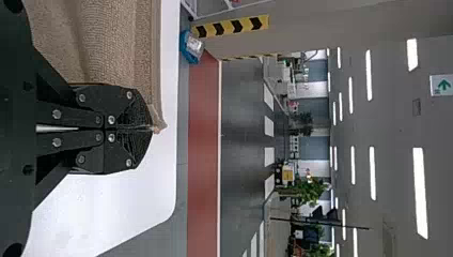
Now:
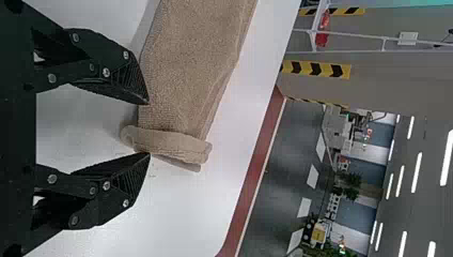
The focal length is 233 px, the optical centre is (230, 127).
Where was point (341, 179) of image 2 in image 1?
[295, 121]
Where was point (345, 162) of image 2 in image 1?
[294, 104]
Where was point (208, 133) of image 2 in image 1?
hidden
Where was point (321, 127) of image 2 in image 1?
[263, 79]
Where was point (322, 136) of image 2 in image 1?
[266, 87]
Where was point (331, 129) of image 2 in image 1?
[273, 77]
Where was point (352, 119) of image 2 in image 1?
[289, 63]
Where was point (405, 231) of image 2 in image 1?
[352, 146]
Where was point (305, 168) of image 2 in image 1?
[259, 121]
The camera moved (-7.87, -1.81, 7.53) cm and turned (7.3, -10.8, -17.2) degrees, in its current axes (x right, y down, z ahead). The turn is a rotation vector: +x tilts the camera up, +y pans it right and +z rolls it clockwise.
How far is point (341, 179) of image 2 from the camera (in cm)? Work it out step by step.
Same point in image 1: (295, 121)
Lens distortion: small
Corrected for the turn = (295, 121) rotated by (-7.3, 10.8, 17.2) degrees = (340, 179)
Disparity in x = 340 - 341 = -1 px, too small to triangulate
Estimated depth: about 1400.2 cm
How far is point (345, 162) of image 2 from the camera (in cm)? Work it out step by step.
Same point in image 1: (294, 104)
Lens distortion: small
Corrected for the turn = (294, 104) rotated by (-7.3, 10.8, 17.2) degrees = (344, 161)
Disparity in x = 344 - 345 = -1 px, too small to triangulate
Estimated depth: about 1337.8 cm
